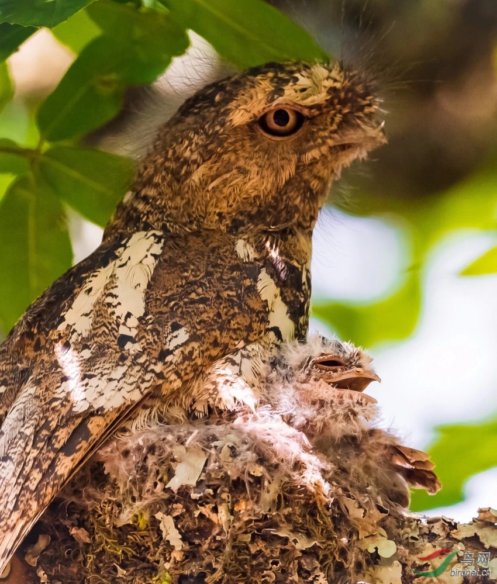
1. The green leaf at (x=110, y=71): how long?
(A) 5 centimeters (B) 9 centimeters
(A) 5 centimeters
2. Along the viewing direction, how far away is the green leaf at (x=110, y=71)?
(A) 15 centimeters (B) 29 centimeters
(B) 29 centimeters
